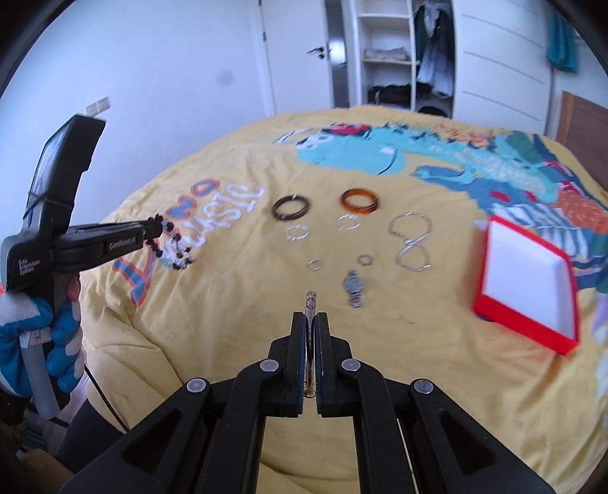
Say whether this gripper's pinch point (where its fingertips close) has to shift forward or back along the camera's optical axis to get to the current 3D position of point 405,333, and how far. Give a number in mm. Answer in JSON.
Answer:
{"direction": "forward", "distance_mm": 125}

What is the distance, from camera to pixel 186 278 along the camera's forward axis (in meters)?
0.338

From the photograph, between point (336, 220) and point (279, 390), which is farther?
point (336, 220)

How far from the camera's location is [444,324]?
25.2 cm

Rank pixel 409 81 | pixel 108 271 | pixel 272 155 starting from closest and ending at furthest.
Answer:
pixel 108 271
pixel 272 155
pixel 409 81

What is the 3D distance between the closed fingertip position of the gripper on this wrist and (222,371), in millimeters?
175

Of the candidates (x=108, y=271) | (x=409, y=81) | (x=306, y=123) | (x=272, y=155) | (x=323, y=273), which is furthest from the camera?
(x=409, y=81)

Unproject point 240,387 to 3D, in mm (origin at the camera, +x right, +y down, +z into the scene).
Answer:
(-22, 41, 64)

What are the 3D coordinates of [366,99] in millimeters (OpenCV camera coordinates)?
(422, -1186, 1406)

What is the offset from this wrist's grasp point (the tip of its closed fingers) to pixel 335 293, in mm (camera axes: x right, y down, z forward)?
(33, 8, 181)

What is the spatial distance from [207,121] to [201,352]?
6.577 ft

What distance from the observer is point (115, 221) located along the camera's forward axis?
53.6 cm

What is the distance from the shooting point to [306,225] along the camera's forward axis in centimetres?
41.7

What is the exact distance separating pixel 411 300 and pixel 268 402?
26.5cm

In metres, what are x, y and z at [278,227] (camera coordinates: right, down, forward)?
(-0.057, -0.059, 0.422)

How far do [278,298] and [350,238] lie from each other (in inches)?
6.23

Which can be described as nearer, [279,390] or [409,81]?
[279,390]

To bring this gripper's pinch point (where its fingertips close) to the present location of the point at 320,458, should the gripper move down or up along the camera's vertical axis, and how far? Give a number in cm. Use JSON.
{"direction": "down", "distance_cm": 15.6}

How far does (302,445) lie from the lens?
0.581 ft

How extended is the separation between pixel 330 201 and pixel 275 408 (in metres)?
0.432

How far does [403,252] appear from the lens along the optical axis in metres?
0.349

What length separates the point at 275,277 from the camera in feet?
1.099

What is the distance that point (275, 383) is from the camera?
2.86 inches

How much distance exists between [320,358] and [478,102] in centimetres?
175.2

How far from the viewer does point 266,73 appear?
1.844 meters

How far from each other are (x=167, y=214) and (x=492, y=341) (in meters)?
0.677

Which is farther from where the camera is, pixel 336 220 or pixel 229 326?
pixel 336 220
